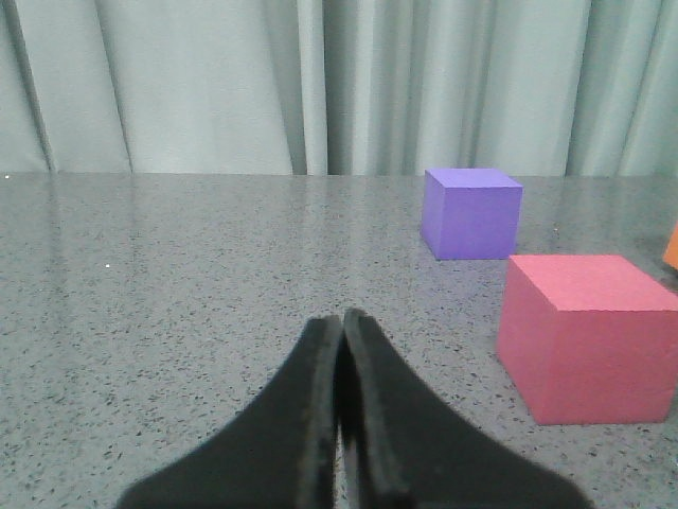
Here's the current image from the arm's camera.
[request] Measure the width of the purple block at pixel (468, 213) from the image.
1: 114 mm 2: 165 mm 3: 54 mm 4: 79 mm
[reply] 4
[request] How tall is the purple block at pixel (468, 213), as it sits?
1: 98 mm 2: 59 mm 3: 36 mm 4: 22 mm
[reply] 2
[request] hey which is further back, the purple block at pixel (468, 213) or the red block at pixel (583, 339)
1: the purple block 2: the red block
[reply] 1
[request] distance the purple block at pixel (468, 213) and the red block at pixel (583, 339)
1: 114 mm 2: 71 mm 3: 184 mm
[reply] 3
